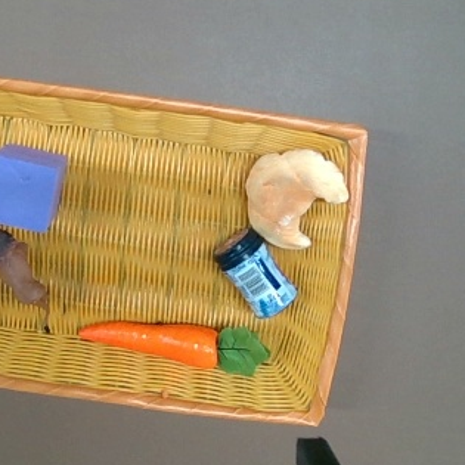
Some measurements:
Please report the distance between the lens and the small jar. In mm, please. 538 mm
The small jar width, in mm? 42 mm
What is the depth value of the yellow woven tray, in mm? 561 mm
